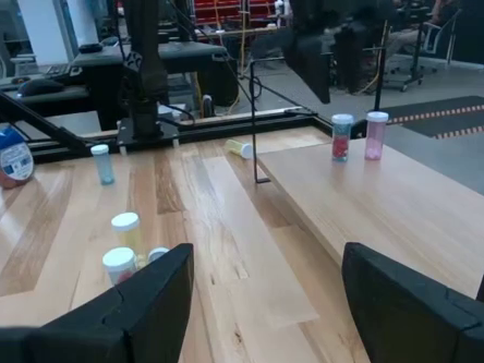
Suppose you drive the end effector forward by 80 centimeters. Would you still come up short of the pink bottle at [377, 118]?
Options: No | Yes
No
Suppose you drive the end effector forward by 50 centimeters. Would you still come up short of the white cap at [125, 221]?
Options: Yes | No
No
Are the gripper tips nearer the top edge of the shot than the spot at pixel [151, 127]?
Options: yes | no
no
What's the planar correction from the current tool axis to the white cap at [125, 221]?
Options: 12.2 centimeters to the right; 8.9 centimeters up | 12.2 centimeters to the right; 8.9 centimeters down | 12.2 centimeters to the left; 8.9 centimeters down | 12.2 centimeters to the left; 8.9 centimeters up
12.2 centimeters to the left; 8.9 centimeters down
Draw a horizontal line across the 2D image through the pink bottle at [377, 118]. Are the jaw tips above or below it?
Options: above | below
below
